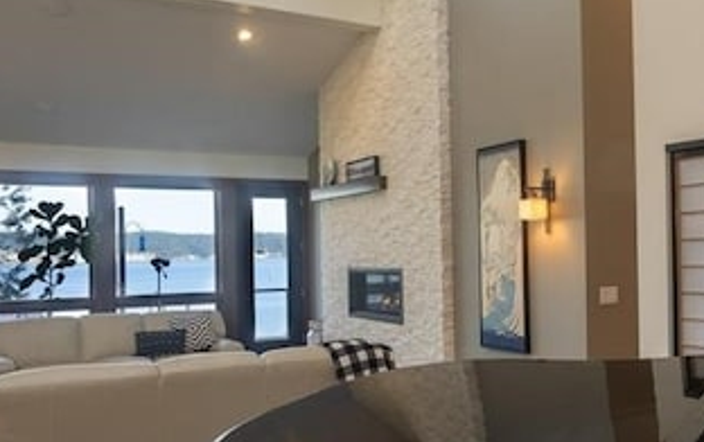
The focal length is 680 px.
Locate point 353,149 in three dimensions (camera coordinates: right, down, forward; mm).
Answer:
(49, -755, 7339)

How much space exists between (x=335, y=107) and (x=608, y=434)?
624 cm

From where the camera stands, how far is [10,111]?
7.63 m

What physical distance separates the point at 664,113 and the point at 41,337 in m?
6.22

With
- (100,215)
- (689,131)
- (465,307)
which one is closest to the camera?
(689,131)

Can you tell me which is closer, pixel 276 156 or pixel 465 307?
pixel 465 307

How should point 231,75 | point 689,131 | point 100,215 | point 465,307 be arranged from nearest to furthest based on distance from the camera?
1. point 689,131
2. point 465,307
3. point 231,75
4. point 100,215

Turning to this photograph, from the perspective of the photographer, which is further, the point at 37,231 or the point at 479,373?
the point at 37,231

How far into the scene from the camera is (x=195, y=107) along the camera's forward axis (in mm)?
8016

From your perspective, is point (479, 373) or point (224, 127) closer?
point (479, 373)

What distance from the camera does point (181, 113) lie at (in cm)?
815

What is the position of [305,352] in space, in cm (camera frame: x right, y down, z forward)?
(-28, 88, 460)

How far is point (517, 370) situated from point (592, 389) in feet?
1.32

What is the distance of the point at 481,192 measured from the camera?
5.57 m

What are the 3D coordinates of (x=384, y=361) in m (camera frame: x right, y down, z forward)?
(0.26, 1.02, 4.94)

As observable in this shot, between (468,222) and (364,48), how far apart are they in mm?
2363

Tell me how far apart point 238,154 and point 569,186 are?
5689 mm

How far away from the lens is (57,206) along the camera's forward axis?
28.5 ft

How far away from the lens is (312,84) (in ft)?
25.9

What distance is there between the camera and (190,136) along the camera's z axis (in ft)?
29.0

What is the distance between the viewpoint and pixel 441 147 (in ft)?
19.4

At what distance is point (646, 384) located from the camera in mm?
2219

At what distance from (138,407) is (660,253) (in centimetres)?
303
